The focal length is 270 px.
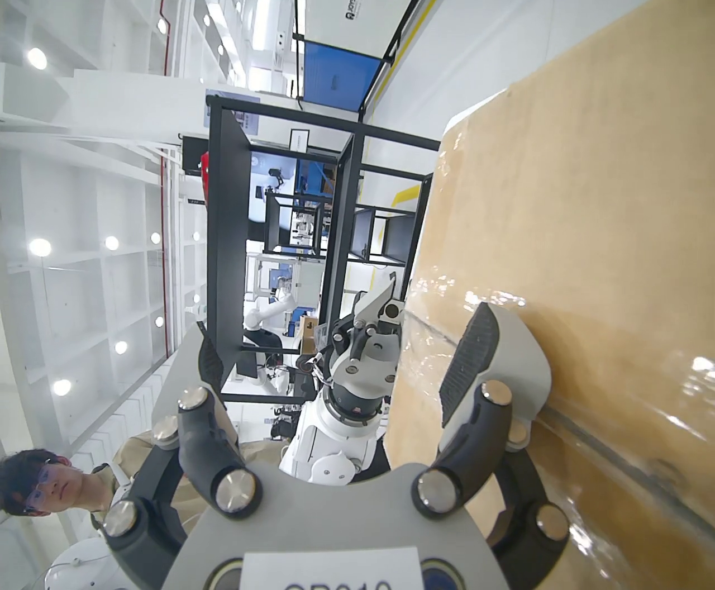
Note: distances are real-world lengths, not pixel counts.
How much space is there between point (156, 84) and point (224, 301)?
3.91 metres

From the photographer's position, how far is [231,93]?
3.09 meters

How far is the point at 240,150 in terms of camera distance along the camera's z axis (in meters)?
0.78

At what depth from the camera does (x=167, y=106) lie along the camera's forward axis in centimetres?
310.8

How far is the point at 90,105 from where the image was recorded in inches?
117.92

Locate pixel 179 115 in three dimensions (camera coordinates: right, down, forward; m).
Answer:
(-2.079, -2.211, 3.152)

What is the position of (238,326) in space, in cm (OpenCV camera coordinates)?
(-39.2, 10.9, 95.2)

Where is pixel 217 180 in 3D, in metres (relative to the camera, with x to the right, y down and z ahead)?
(-0.325, -0.283, 0.650)

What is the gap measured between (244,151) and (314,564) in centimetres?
98.1

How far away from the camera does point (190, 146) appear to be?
128.93 inches

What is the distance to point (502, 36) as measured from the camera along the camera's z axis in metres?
1.12

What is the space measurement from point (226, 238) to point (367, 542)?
31.91 inches

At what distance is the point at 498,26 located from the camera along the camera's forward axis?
1.15 m

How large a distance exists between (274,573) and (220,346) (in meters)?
0.83

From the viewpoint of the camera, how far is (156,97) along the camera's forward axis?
3.06 meters

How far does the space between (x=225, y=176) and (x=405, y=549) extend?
0.81 m

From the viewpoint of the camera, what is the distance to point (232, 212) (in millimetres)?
773
